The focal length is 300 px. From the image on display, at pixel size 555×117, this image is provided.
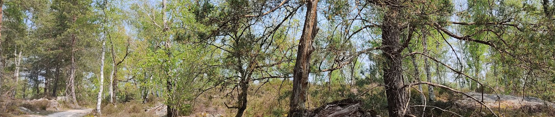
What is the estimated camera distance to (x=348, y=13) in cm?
453

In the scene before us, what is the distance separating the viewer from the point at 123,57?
70.3 ft

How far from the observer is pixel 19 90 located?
29615mm

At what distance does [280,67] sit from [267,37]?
691 millimetres

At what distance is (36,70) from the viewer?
88.5 ft

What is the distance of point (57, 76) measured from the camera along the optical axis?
23155 millimetres

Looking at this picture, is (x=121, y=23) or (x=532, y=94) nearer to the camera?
(x=532, y=94)

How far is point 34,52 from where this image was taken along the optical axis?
827 inches

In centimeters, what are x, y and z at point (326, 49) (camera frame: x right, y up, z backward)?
(81, 15, -499)

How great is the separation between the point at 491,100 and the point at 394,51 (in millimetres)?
7813

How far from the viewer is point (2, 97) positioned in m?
12.7

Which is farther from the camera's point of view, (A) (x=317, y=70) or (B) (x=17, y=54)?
(B) (x=17, y=54)

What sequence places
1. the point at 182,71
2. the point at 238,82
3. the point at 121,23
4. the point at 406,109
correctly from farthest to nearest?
the point at 121,23, the point at 182,71, the point at 238,82, the point at 406,109

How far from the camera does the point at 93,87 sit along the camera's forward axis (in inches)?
1210

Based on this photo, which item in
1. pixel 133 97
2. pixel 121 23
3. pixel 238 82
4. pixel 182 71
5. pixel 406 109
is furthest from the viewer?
pixel 133 97

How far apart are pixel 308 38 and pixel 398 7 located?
1.59 meters

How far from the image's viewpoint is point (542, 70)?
15.9 ft

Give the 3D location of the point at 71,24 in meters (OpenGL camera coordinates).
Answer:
(-13.74, 2.23, -20.09)

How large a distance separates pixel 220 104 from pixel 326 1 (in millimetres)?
9743

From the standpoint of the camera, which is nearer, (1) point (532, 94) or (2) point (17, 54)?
(1) point (532, 94)

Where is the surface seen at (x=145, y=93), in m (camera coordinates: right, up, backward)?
(-8.37, -2.24, -19.13)

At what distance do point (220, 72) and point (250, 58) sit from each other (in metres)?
1.18

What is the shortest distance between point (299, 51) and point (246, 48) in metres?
1.30
